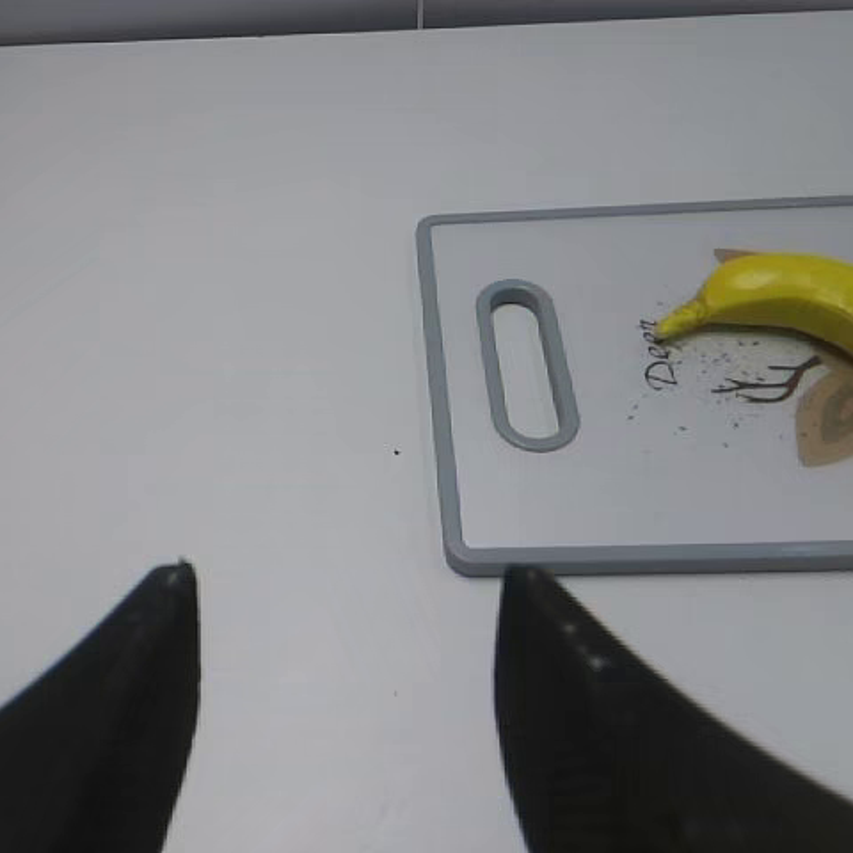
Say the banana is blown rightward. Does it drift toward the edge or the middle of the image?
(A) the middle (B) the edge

(B) the edge

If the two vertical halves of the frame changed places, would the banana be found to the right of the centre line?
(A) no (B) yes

(A) no

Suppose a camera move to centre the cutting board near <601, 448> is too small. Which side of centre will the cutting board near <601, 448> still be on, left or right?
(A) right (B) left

(A) right

